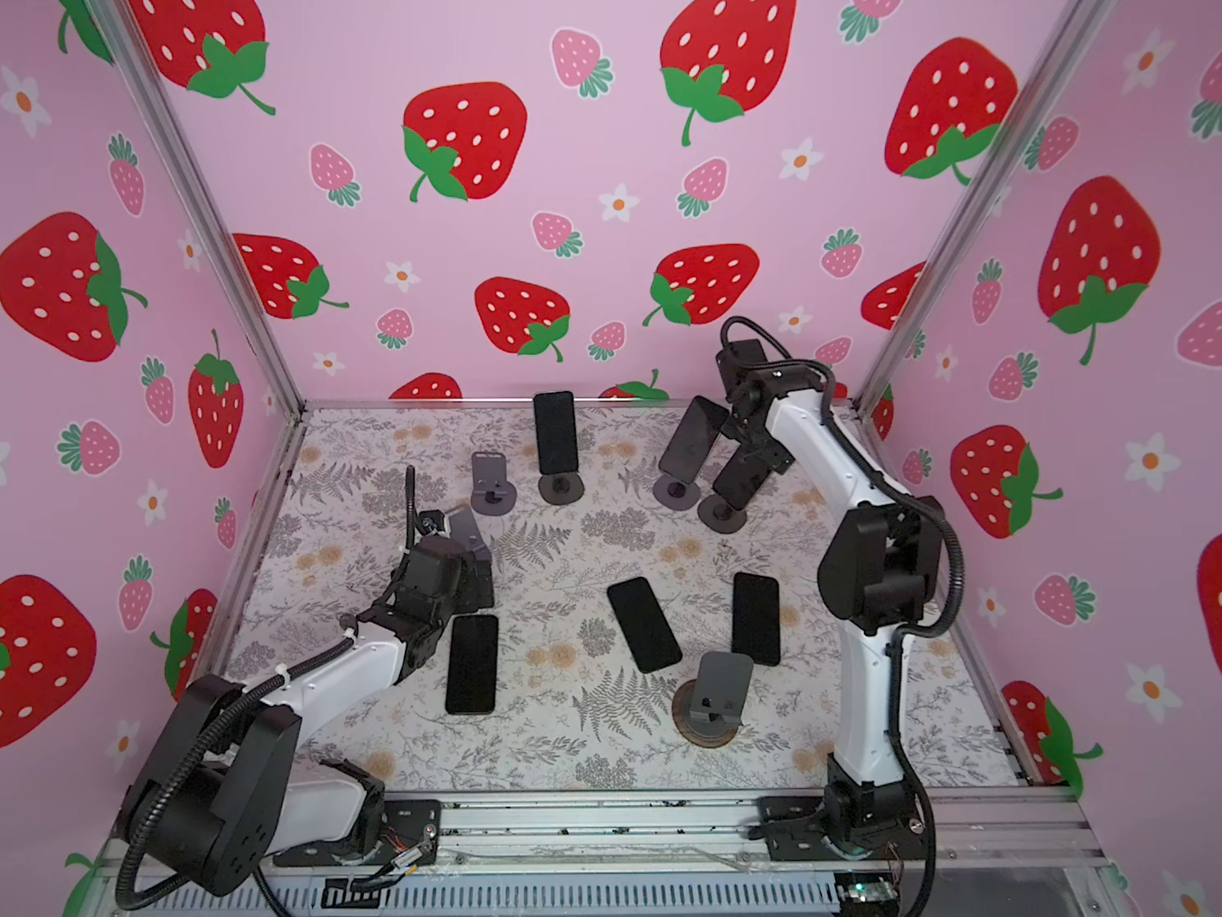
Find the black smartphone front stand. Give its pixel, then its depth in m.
(651, 642), 0.907 m
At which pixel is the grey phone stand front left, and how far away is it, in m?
(462, 525), 0.951 m
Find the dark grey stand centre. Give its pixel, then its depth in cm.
(559, 489), 110.0 cm
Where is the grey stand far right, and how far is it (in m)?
(714, 511), 1.070 m
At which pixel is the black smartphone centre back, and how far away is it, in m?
(555, 417), 1.016 m
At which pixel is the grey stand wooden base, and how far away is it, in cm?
(708, 710), 79.4 cm
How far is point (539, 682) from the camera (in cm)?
87.8
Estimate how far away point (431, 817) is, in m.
0.763
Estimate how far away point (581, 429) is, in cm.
120.0
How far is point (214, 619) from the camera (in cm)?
98.6
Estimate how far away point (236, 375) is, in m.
1.056
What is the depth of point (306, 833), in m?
0.558
